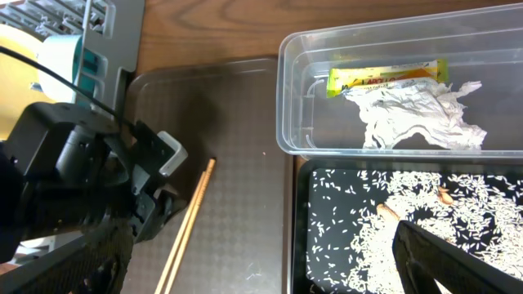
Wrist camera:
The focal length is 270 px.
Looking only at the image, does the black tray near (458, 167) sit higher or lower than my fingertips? The black tray near (458, 167) is higher in the image.
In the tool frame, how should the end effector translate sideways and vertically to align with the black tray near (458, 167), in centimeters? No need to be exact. Shift 23 cm right and 8 cm down.
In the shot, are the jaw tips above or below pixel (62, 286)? In the shot, the jaw tips are above pixel (62, 286).
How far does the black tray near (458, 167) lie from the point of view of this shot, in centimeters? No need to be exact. Looks like 30 cm.
